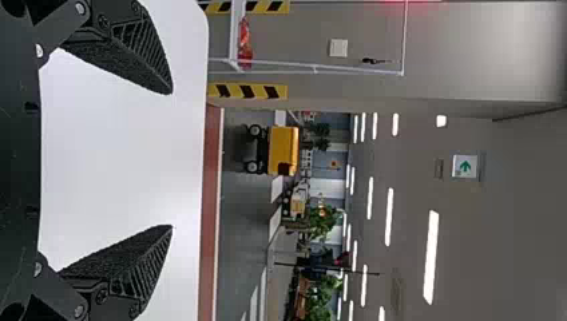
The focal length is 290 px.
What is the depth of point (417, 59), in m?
2.047
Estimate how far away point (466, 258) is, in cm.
310.1
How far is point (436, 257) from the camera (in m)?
3.835
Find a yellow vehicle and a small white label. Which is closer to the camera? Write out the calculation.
Yellow vehicle: pixel (274, 163), depth ≈ 424.1 cm
Small white label: pixel (466, 162), depth ≈ 289.8 cm
Depths: 289.8 < 424.1
Closer to the camera: small white label
